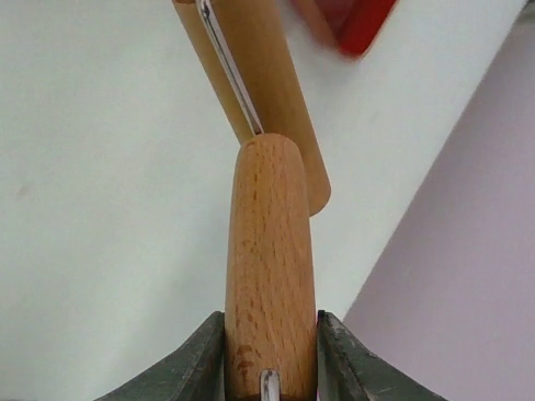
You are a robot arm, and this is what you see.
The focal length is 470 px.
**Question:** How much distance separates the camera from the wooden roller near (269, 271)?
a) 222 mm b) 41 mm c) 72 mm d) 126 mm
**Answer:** d)

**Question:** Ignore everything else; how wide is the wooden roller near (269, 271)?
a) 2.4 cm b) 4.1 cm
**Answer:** a)

